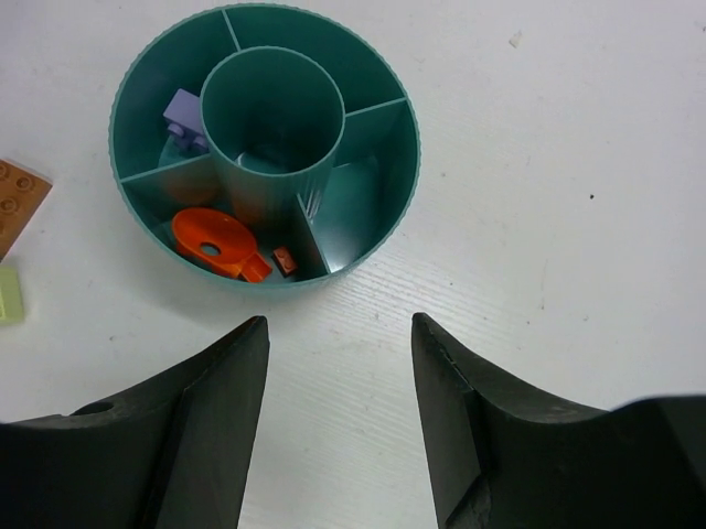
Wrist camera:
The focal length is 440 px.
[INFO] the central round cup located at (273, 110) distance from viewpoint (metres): 0.236
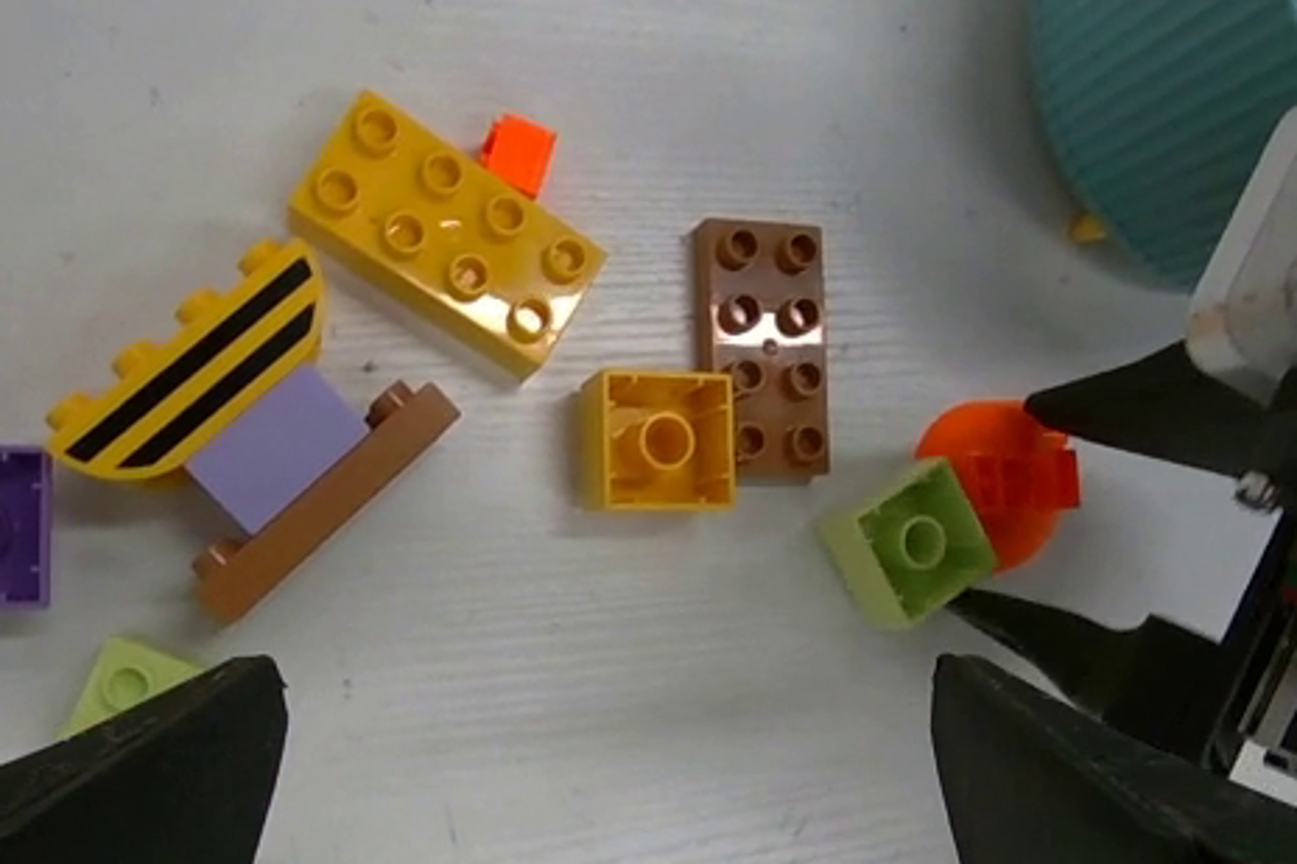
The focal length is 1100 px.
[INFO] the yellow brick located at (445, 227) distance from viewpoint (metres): 0.238
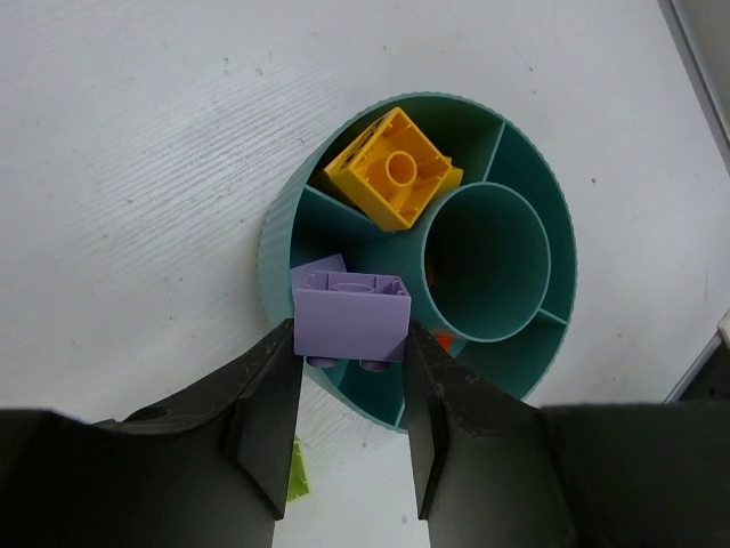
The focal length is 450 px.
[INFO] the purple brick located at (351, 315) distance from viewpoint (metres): 0.127
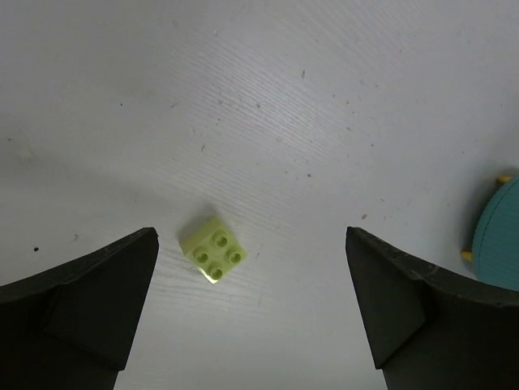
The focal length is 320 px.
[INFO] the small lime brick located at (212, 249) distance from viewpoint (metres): 0.207
